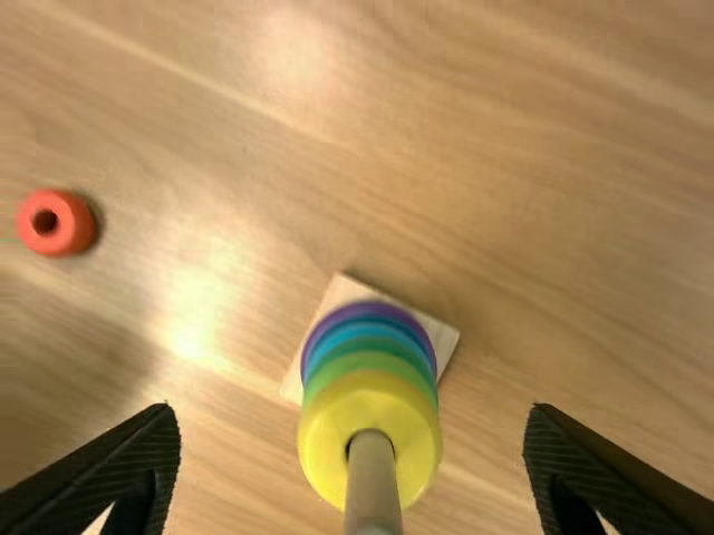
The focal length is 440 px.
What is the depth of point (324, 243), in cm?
27.9
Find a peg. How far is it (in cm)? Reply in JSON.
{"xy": [374, 486], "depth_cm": 11.4}
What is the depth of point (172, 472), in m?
0.09
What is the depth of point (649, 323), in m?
0.27
